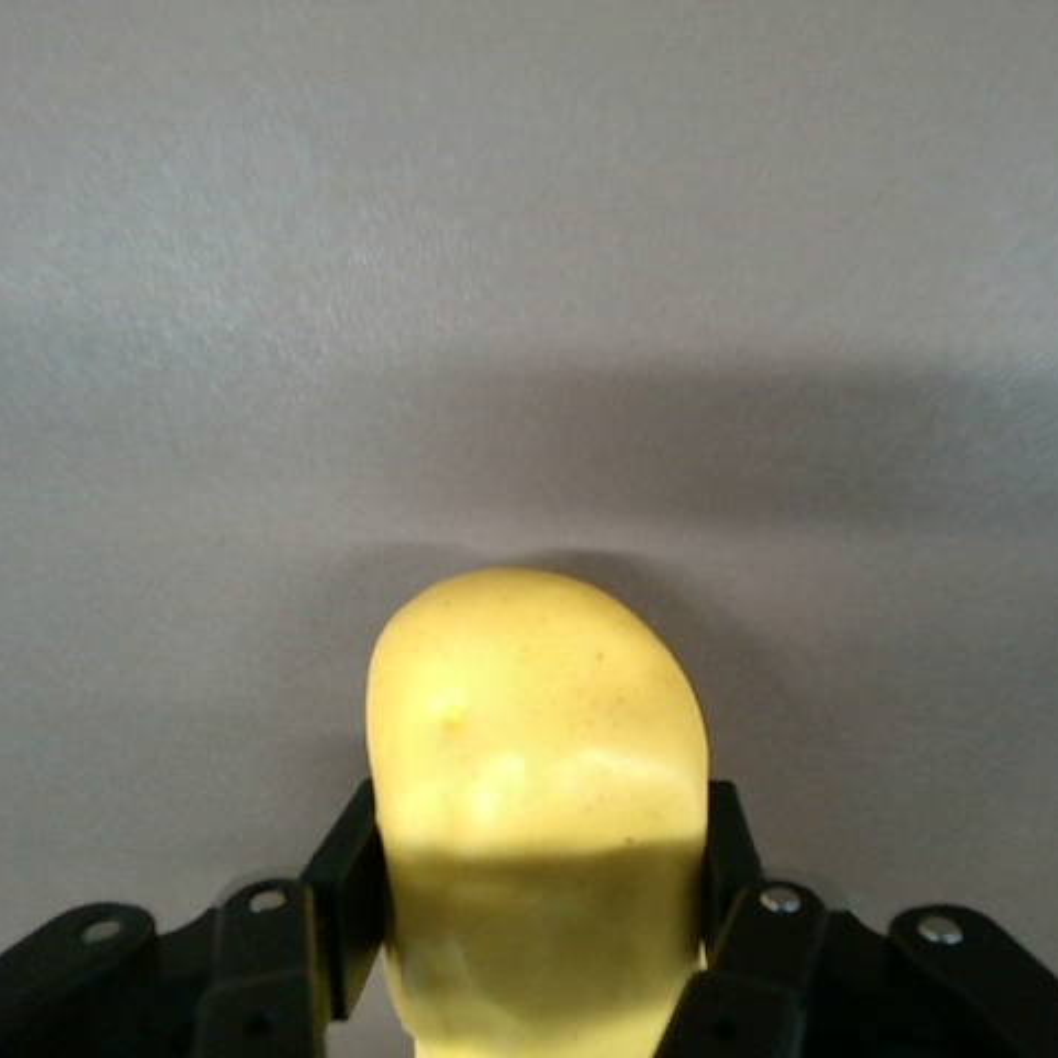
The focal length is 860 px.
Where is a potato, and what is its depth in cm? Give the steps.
Position in the image: (534, 721)
Opposite edges: (378, 813), (704, 813)
Span in pixels = 704 - 378 = 326 px
Physical span ~ 5.1 cm
Depth = focal length * physical span / span in pixels = 860 * 5.1 / 326 = 13.5 cm
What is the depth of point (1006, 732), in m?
0.173
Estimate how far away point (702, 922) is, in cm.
14.1
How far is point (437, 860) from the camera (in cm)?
12.8
